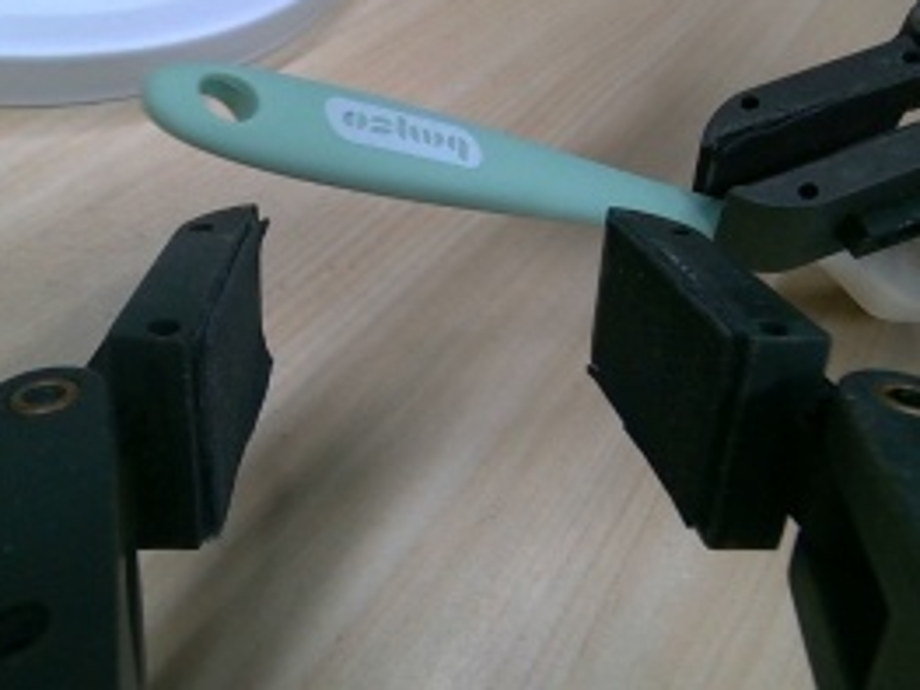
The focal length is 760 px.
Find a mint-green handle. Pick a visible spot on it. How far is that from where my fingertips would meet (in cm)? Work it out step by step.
Where the fingertips would meet: at (449, 283), depth ~ 11.2 cm
Mint-green handle: at (313, 131), depth ~ 9.3 cm
Ahead = object depth - fingertip depth = 9.3 - 11.2 = -1.9 cm
Right of the fingertips ~ -1.8 cm
Down from the fingertips ~ -1.9 cm
Total distance = sqrt(ahead**2 + right**2 + down**2) = sqrt((-1.9)**2 + (-1.8)**2 + (-1.9)**2) = 3.2 cm
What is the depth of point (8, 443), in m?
0.063
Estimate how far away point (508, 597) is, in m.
0.127
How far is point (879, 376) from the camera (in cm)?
7.0
